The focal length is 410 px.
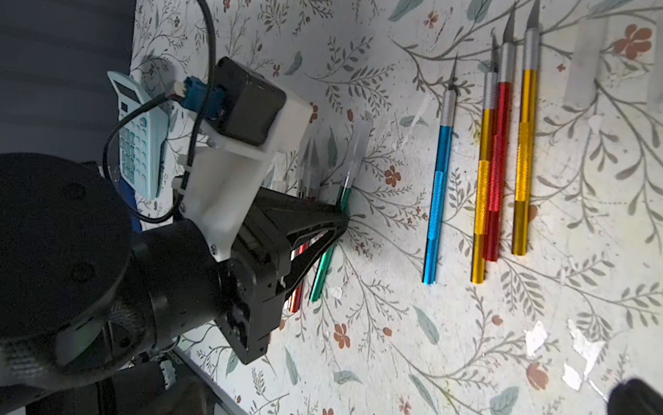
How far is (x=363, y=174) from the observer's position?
309 mm

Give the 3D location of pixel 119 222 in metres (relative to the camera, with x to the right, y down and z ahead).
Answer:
(-0.072, 0.004, 0.166)

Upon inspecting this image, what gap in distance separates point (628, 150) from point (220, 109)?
195 mm

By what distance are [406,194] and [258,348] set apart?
123 mm

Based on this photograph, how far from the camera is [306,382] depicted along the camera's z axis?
36.5cm

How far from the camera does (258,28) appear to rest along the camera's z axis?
0.420 meters

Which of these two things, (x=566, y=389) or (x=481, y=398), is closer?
(x=566, y=389)

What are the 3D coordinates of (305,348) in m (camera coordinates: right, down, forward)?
(-0.017, 0.107, 0.366)

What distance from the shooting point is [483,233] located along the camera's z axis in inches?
8.85

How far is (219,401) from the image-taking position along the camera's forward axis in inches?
18.83

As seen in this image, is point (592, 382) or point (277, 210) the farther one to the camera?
point (277, 210)

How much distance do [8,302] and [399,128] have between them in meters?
0.208

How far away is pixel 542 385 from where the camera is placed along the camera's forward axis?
8.22 inches

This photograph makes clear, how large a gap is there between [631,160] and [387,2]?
0.194 m

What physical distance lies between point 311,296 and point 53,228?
0.222 meters

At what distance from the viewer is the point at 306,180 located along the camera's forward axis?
360 mm

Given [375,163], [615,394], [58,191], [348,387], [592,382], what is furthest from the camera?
[348,387]

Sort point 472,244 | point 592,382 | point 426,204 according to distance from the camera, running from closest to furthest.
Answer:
point 592,382 → point 472,244 → point 426,204

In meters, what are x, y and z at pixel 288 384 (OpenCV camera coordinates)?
(-0.032, 0.139, 0.385)

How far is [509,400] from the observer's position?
0.223 metres

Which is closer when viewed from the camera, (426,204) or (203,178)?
(203,178)

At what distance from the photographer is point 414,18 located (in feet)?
0.879

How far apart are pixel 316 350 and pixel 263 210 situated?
14.1cm
